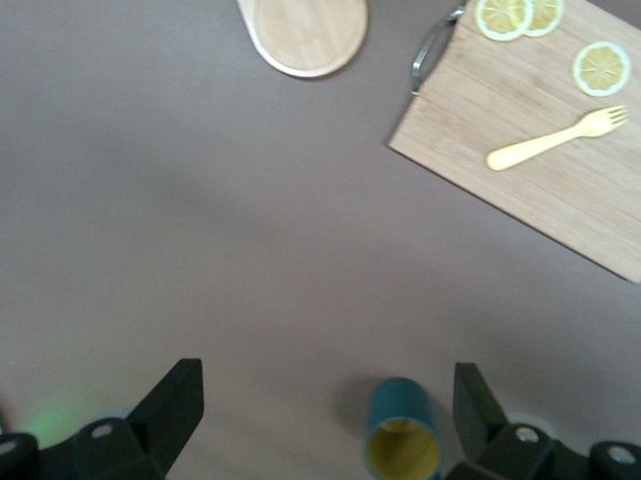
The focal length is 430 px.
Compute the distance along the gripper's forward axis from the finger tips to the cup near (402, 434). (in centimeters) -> 33.3 cm
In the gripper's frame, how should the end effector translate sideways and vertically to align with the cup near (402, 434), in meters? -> 0.066 m to the right; 0.223 m down
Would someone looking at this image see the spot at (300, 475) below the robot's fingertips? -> yes
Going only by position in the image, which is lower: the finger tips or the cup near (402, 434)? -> the cup near (402, 434)
